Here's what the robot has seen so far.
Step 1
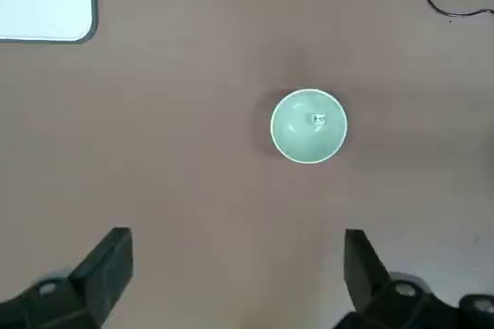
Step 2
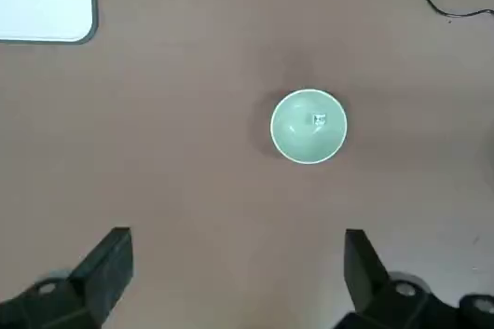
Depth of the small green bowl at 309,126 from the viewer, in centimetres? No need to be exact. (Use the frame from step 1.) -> 61 cm
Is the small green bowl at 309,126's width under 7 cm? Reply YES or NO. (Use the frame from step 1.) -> NO
